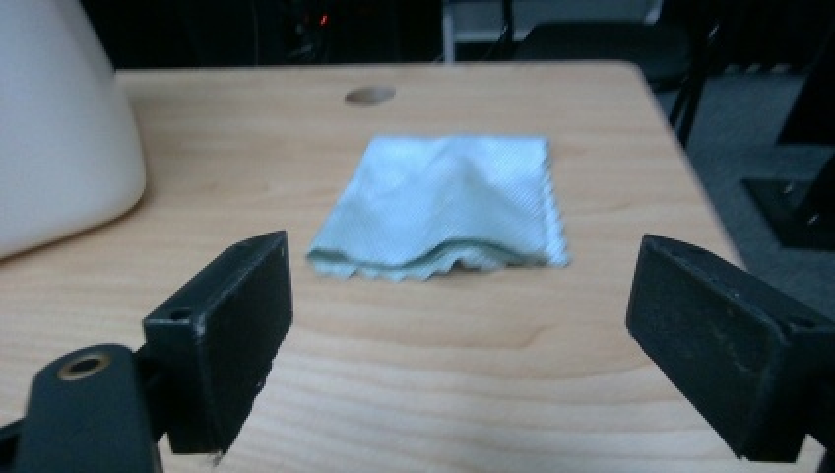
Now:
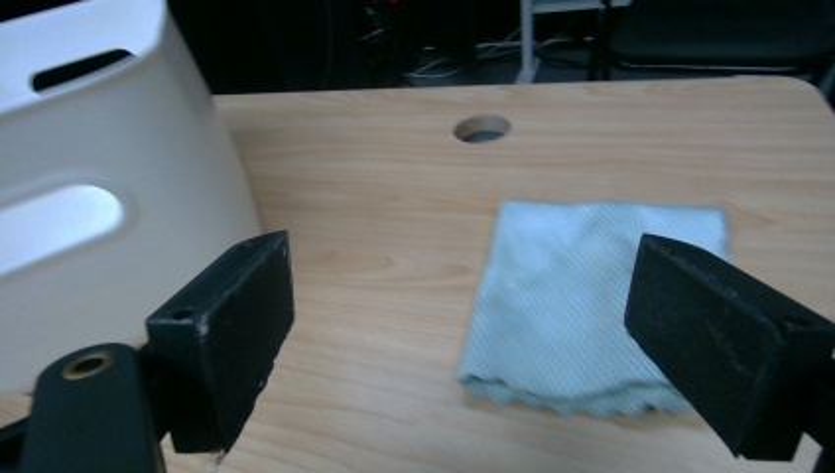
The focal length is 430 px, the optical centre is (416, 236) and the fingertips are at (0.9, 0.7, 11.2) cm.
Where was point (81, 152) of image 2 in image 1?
out of view
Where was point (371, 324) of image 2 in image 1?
[239, 232]
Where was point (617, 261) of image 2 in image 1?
[457, 173]
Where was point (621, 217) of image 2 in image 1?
[467, 145]
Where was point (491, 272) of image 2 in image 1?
[352, 186]
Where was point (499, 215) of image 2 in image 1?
[368, 147]
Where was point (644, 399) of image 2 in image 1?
[457, 257]
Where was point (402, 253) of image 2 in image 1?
[279, 182]
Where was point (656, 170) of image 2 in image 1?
[507, 120]
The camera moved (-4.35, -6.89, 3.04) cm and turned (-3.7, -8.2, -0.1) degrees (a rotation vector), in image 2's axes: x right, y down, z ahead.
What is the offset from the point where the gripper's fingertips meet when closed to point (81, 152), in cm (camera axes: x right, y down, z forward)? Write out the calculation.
Same point in image 1: out of view, so can't triangulate
Estimated depth ≈ 18.1 cm
Right of the camera ≈ -14.3 cm
Down from the camera ≈ -3.5 cm
Offset = (right, down, depth) - fingertips = (-14.3, -3.5, 18.1) - (0.9, 0.7, 11.2) = (-15.2, -4.2, 6.9) cm
Is that point where the fingertips would close? no
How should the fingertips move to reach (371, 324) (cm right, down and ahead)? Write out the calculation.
Same point in image 1: (239, 232)
Lens distortion: small
Corrected for the turn = (239, 232) rotated by (3.7, 8.2, 0.1) degrees = (307, 205)
Disparity in y = 205 - 324 = -119 px
Pixels from centre = 205 - 236 = -31 px
Depth = (focal length × move down - pixels from centre × move ahead) / disparity = (430 × (-6.89) - (-31) × 3.04) / (-119) = (-2962.7 - (-94.24)) / (-119) = -2868.46 / (-119) = 24.1 cm
Right of the camera = (x - centre x) × depth / focal length = (371 - 416) × 24.1 / 430 = -2.5 cm
Down from the camera = (y - centre y) × depth / focal length = (324 - 236) × 24.1 / 430 = 4.9 cm
Offset = (right, down, depth) - fingertips = (-2.5, 4.9, 24.1) - (0.9, 0.7, 11.2) = (-3.4, 4.2, 12.9) cm
Is that point where the fingertips would close? no
